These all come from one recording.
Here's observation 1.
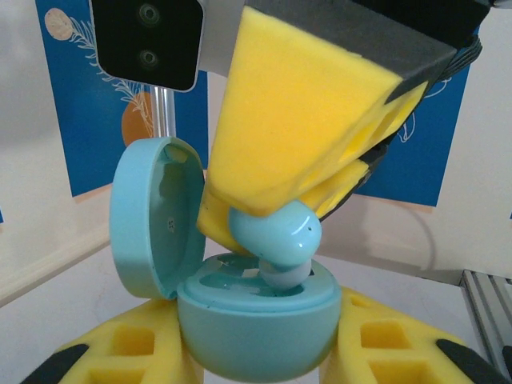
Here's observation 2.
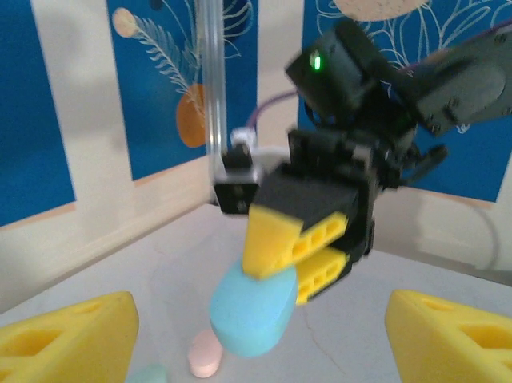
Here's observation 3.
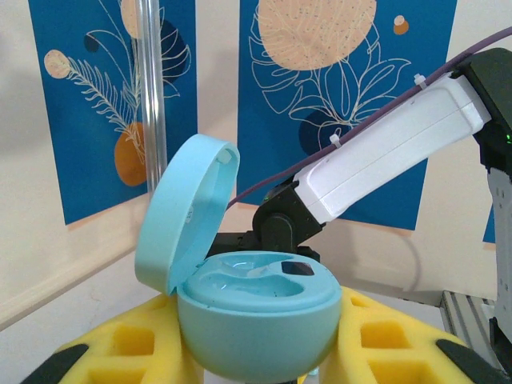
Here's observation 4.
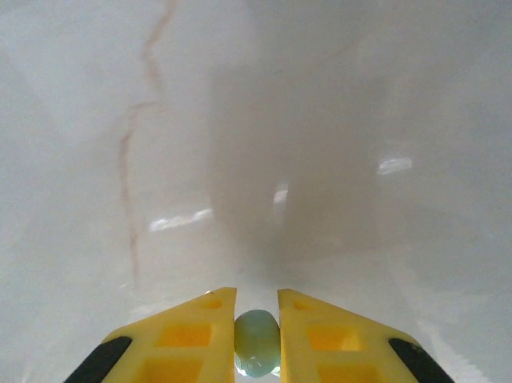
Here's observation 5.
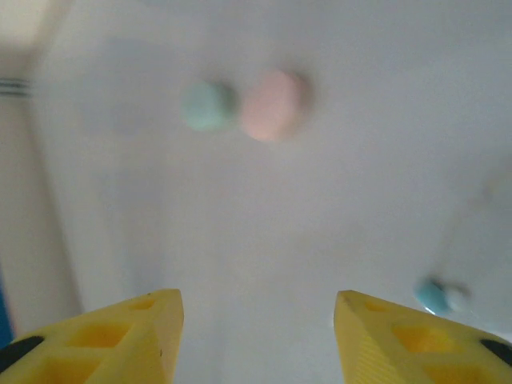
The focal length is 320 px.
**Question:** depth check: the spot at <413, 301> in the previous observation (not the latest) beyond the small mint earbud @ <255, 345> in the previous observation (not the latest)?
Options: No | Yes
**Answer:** Yes

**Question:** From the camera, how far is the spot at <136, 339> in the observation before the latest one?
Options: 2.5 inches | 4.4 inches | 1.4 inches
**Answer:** 2.5 inches

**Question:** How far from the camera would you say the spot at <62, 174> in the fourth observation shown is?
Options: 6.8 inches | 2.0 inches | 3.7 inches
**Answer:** 3.7 inches

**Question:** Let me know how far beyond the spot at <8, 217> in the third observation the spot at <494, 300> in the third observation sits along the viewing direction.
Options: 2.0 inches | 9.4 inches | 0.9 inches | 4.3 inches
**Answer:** 4.3 inches

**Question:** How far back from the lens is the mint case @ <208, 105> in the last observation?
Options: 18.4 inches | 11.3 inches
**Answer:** 11.3 inches

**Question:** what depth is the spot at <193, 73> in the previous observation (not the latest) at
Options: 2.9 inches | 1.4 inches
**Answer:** 2.9 inches

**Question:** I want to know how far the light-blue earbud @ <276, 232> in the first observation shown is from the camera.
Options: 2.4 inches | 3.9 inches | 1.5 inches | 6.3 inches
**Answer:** 2.4 inches

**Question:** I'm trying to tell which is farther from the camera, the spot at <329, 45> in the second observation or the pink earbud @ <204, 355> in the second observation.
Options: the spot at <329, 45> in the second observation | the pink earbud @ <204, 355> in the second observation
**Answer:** the pink earbud @ <204, 355> in the second observation

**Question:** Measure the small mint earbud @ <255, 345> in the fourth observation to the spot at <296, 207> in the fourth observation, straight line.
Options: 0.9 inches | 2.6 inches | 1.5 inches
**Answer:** 1.5 inches

